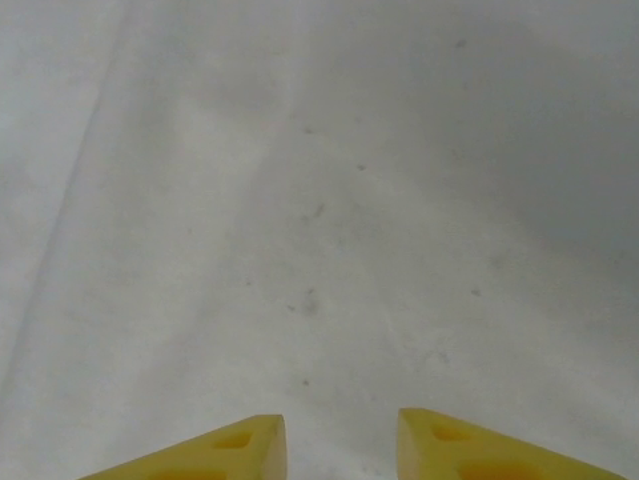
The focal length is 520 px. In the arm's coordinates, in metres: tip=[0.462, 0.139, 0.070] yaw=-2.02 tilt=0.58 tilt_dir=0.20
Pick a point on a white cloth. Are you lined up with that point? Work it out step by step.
White cloth: at (329, 172)
Where the gripper would land: (409, 371)
Offset right in the image ~ -0.022 m
Offset up in the image ~ 0.054 m
Image right, in the arm's axes = (cos(yaw), sin(yaw)) = (cos(-2.02), sin(-2.02)) = (-0.434, -0.901)
Image up, in the arm's axes = (-sin(yaw), cos(yaw)) = (0.901, -0.434)
Move = offset right * image right + offset up * image up = -0.022 * (-0.434, -0.901) + 0.054 * (0.901, -0.434) = (0.058, -0.004) m
Goal = tip + move = (0.462, 0.139) + (0.058, -0.004) = (0.520, 0.135) m
Distance to move = sqrt(0.058**2 + (-0.004)**2) = 0.058 m
Lined up (within 0.02 m)? 0.058 >= 0.02, so no
